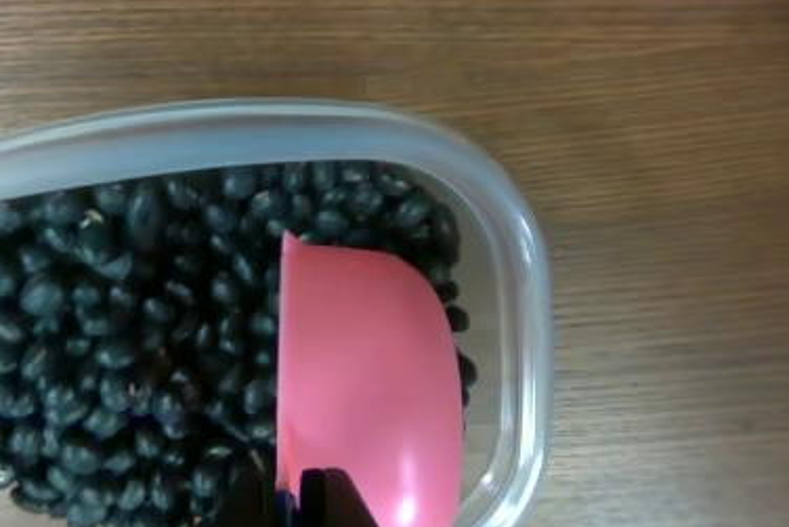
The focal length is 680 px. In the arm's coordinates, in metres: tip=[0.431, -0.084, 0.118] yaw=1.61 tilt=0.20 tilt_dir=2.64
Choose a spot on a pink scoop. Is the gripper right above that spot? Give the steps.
Pink scoop: at (370, 381)
Where the gripper would land: (284, 440)
Offset right in the picture ≈ 0.015 m
Offset up in the picture ≈ 0.007 m
Picture right, in the arm's axes = (cos(yaw), sin(yaw)) = (cos(1.61), sin(1.61)) = (-0.039, 0.999)
Picture up, in the arm's axes = (-sin(yaw), cos(yaw)) = (-0.999, -0.039)
Move = offset right × picture right + offset up × picture up = 0.015 × (-0.039, 0.999) + 0.007 × (-0.999, -0.039) = (-0.008, 0.015) m
New position = tip + move = (0.431, -0.084) + (-0.008, 0.015) = (0.423, -0.069) m
Length of the move = √((-0.008)² + 0.015²) = 0.017 m
Lined up (within 0.02 m)? 0.017 < 0.02, so yes
